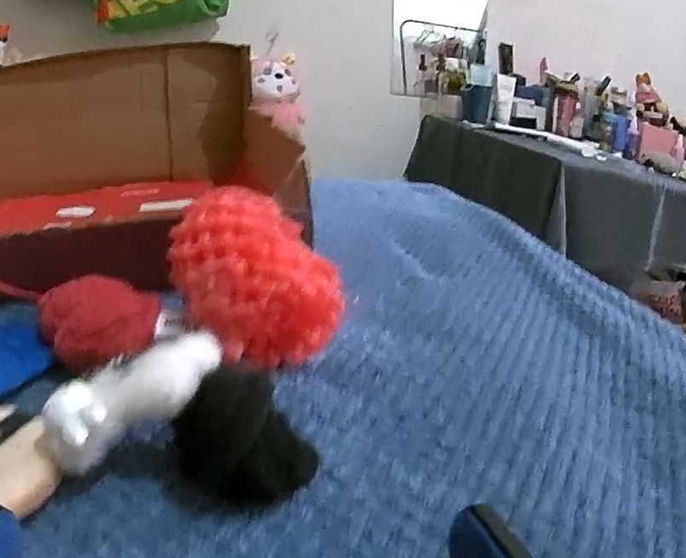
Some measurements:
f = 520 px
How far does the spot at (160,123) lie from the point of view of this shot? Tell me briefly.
Depth: 0.45 m.
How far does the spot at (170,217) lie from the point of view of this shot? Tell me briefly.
Depth: 0.23 m.
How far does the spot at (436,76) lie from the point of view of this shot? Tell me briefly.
Depth: 1.39 m.
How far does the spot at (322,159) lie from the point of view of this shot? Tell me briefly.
Depth: 1.42 m.
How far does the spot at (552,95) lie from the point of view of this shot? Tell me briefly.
Depth: 1.34 m.
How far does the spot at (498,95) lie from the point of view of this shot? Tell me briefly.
Depth: 1.32 m.
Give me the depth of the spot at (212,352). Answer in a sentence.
That's 0.15 m.
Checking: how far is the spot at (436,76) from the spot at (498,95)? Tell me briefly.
About 0.19 m.
